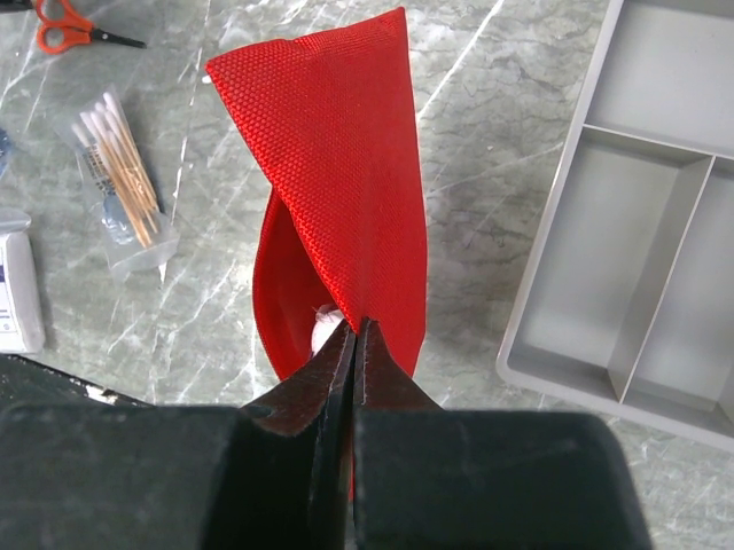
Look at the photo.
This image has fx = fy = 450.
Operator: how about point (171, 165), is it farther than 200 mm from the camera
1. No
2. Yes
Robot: 2.
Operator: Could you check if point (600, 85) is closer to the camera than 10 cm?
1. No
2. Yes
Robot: 1.
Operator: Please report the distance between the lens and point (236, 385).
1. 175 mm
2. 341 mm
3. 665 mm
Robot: 2.
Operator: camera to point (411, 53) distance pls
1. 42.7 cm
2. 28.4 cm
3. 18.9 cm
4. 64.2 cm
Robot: 2.
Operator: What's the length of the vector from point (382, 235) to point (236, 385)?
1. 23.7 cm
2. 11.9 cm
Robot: 1.
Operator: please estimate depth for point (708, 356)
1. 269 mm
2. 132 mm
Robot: 1.
